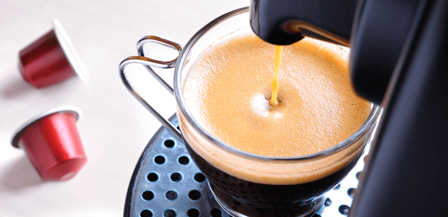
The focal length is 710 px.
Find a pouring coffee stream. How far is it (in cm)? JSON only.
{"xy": [276, 76], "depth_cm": 23.1}
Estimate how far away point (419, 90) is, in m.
0.15
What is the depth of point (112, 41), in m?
0.34
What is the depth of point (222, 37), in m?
0.25
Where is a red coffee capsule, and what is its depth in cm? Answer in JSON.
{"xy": [53, 143], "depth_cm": 28.9}
